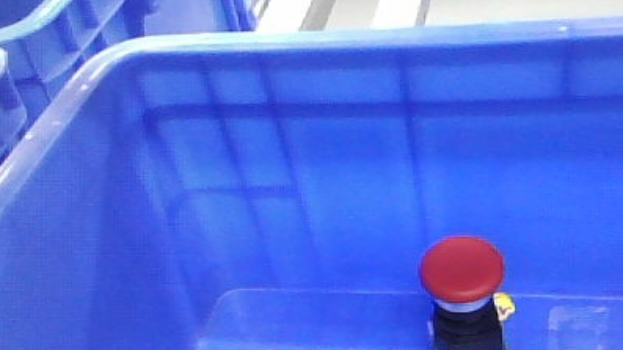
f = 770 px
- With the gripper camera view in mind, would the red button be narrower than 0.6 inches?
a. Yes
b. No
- b. No
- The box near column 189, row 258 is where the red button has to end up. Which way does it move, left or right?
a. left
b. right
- a. left
